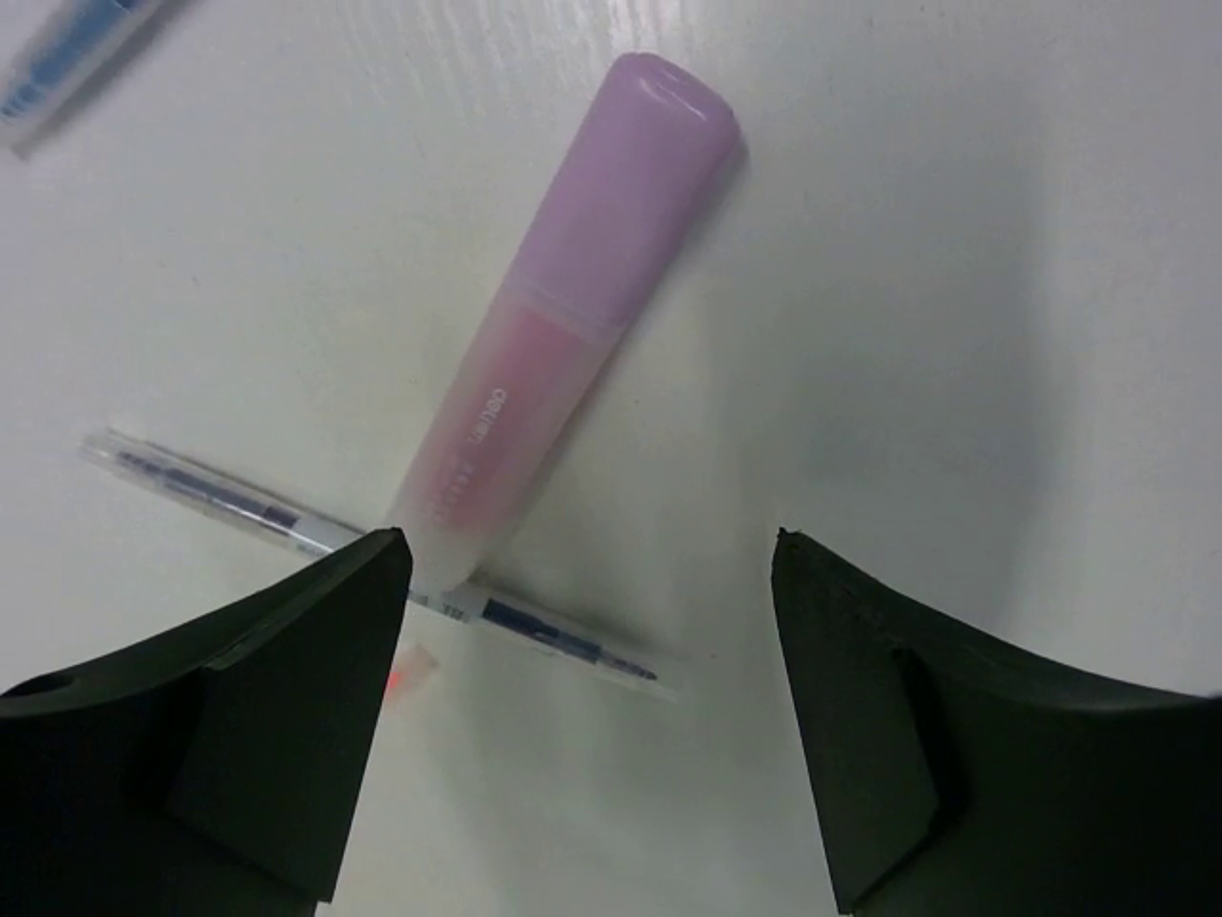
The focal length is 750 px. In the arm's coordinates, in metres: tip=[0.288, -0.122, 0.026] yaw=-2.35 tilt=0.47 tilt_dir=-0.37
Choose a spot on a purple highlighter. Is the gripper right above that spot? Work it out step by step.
Purple highlighter: pixel (573, 325)
Spot straight below the gripper: (605, 503)
Gap right in the image ≈ -0.005 m
Gap up in the image ≈ 0.042 m
Image right, in the arm's axes = (cos(yaw), sin(yaw)) = (cos(-2.35), sin(-2.35)) = (-0.703, -0.711)
Image up, in the arm's axes = (-sin(yaw), cos(yaw)) = (0.711, -0.703)
Move = gap right × image right + gap up × image up = -0.005 × (-0.703, -0.711) + 0.042 × (0.711, -0.703) = (0.033, -0.026) m
Goal = tip + move = (0.288, -0.122) + (0.033, -0.026) = (0.321, -0.148) m
Distance to move = √(0.033² + (-0.026)²) = 0.042 m
Lined up (within 0.02 m)? 0.042 ≥ 0.02, so no
